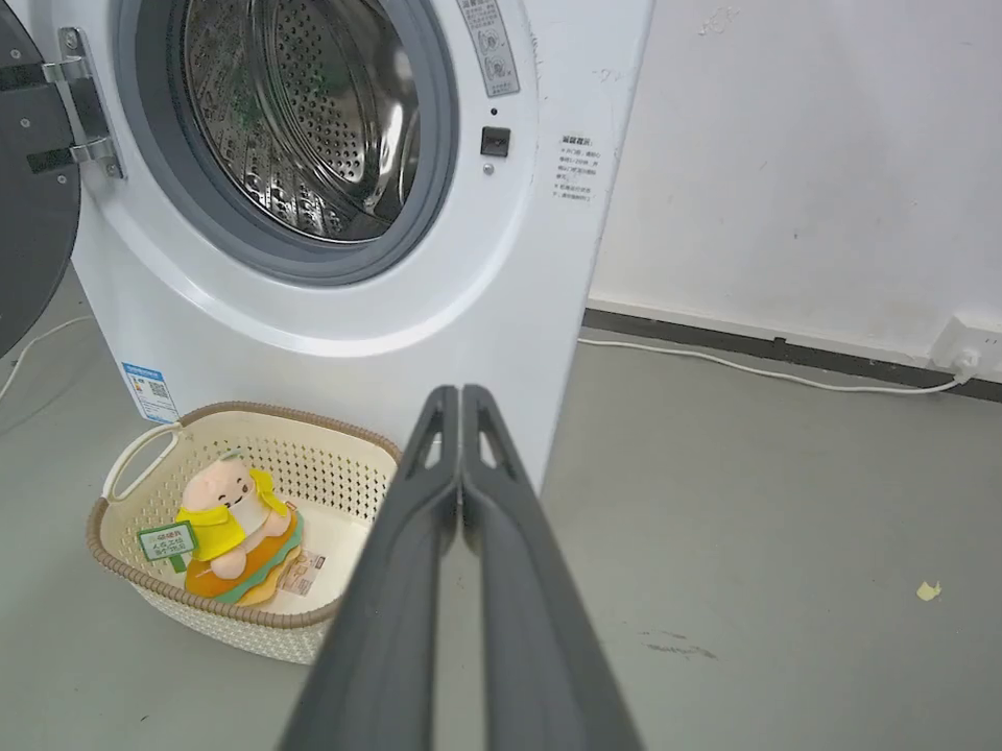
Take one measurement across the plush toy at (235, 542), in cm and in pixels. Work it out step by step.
True size: about 13.6 cm
Edges: (188, 482), (264, 579)
Apparent size = sqrt((264 - 188)^2 + (579 - 482)^2) = 123 px
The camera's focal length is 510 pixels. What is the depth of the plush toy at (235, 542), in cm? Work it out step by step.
Depth = focal length * true size / apparent size = 510 * 13.6 / 123 = 56.4 cm
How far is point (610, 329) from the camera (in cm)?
104.2
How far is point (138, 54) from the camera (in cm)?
46.2
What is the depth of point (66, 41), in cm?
46.3
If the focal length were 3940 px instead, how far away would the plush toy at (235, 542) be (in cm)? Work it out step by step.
Depth = focal length * true size / apparent size = 3940 * 13.6 / 123 = 435.6 cm
